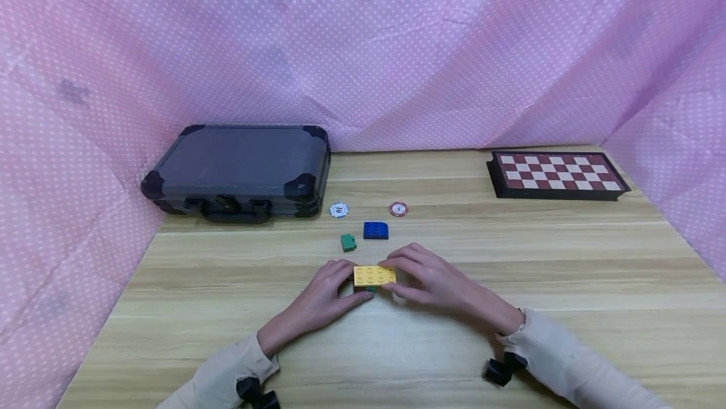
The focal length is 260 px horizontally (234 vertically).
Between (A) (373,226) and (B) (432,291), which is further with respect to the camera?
(A) (373,226)

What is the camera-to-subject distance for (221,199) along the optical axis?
1.533 feet

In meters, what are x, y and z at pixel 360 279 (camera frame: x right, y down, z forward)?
(-0.009, 0.123, 0.395)

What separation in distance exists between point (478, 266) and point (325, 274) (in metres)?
0.27

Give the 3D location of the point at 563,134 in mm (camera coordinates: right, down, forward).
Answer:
(459, -184, 613)

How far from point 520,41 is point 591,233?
0.41 metres

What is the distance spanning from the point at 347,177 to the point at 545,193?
16.39 inches

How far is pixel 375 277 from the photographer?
399 mm

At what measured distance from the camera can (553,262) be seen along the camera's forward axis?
1.495 feet

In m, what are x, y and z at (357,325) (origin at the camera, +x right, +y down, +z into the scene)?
(-0.014, 0.205, 0.404)

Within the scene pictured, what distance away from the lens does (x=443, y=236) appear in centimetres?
49.6

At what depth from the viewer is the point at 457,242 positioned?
48.4 centimetres

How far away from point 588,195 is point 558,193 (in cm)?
5.6

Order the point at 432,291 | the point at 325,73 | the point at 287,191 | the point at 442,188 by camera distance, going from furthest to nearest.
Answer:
the point at 442,188
the point at 325,73
the point at 287,191
the point at 432,291

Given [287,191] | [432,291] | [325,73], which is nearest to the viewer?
[432,291]

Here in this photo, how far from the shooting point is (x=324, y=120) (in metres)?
0.59

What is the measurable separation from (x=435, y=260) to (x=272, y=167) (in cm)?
34.2

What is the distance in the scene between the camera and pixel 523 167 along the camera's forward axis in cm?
55.8

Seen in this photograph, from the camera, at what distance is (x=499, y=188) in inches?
21.74

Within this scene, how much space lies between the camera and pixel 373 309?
1.378 feet

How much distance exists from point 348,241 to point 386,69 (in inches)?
14.40

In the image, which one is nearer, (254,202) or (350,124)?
(254,202)
